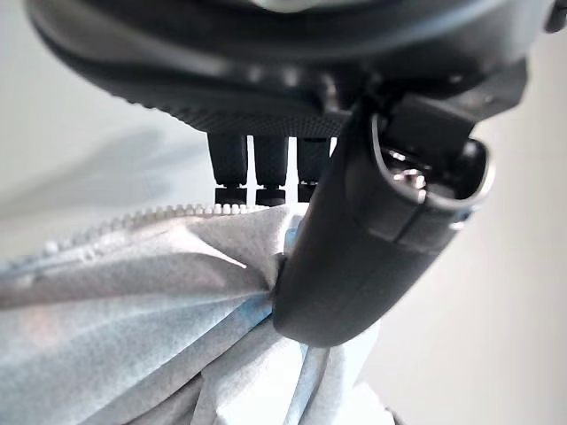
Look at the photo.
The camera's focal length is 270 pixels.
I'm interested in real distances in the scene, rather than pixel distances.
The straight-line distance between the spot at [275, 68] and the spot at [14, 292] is 4.3 inches.
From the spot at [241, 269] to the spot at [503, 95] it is 3.3 inches.
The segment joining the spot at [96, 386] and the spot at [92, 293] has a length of 1.2 inches.
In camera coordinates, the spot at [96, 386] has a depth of 3.3 inches.
